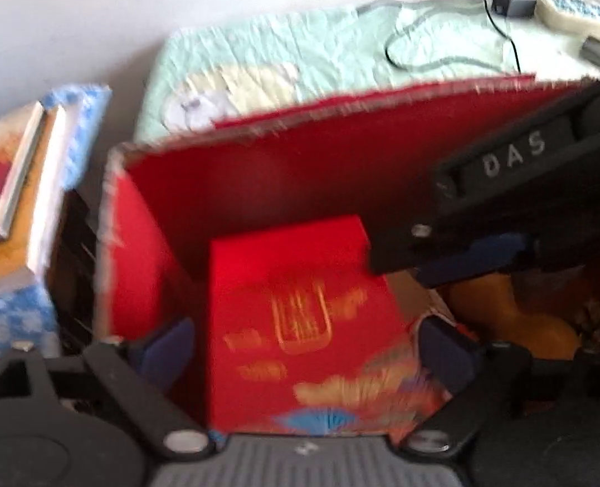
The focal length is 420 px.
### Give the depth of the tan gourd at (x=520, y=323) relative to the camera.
20.2 centimetres

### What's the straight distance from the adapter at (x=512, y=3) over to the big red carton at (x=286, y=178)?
50.5 centimetres

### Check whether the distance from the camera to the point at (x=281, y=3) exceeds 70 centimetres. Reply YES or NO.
NO

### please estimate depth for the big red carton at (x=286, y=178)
21.9 centimetres

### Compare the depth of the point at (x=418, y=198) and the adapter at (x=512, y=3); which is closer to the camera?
the point at (x=418, y=198)

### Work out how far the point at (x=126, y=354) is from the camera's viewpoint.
9.9 centimetres

